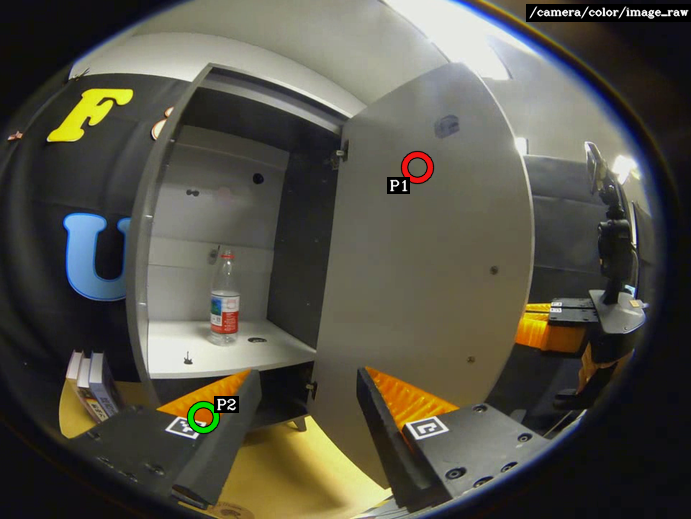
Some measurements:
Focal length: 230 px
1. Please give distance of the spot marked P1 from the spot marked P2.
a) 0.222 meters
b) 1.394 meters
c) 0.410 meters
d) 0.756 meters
c
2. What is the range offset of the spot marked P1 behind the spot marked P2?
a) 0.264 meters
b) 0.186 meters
a
